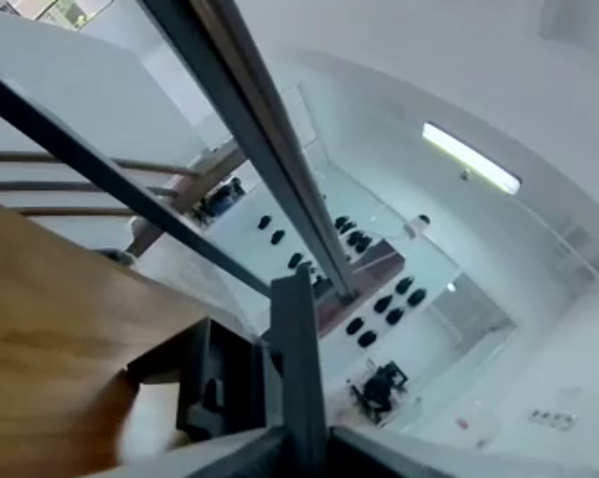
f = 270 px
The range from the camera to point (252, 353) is 0.18 m.
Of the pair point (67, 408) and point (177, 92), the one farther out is point (177, 92).
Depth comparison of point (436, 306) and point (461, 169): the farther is point (436, 306).
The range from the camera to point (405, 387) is 5.25 m.
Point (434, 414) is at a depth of 2.32 m.
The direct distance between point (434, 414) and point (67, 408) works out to 3.24 m.
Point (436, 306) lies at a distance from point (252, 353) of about 6.48 m.
